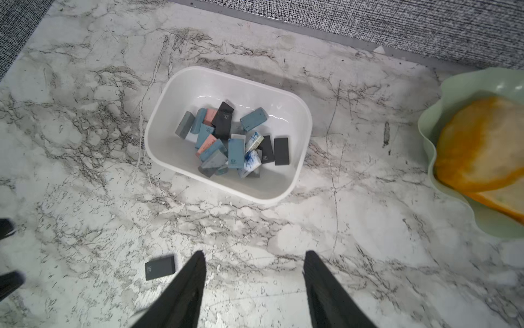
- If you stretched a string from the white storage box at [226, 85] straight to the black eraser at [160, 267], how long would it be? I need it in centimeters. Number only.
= 30.7
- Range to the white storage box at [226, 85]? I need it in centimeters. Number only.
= 32.3
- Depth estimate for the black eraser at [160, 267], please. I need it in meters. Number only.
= 0.302
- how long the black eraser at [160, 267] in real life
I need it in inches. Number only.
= 2.0
